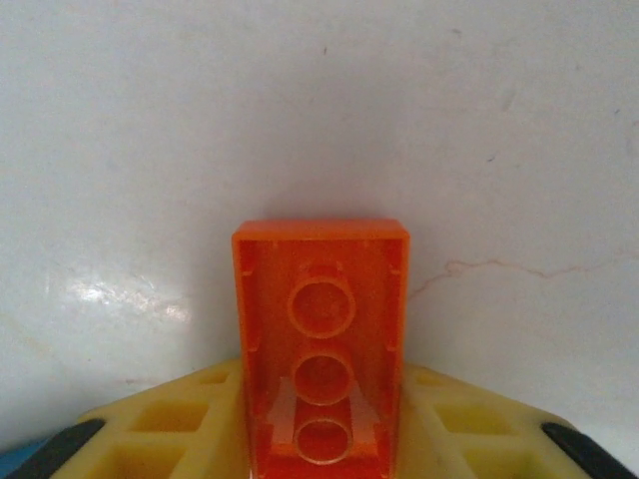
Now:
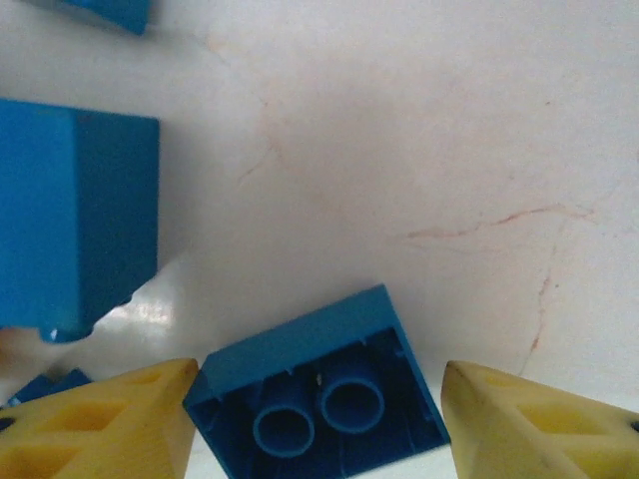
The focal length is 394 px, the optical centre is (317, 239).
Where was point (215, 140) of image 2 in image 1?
out of view
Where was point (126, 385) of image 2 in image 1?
on the gripper
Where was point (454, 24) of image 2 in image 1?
[147, 198]
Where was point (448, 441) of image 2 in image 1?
on the gripper
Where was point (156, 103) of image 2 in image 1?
out of view
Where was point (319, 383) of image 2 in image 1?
moved
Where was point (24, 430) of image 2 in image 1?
on the gripper
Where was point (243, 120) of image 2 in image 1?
out of view
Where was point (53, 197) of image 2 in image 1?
out of view
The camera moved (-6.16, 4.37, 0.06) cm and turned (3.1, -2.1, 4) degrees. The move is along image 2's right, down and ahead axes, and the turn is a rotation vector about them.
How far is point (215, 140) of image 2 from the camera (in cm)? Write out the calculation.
Same point in image 1: out of view, so can't triangulate
Depth: about 8.9 cm
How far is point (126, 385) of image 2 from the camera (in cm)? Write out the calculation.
Same point in image 1: it moves with the camera, so can't triangulate
Depth: about 7.6 cm
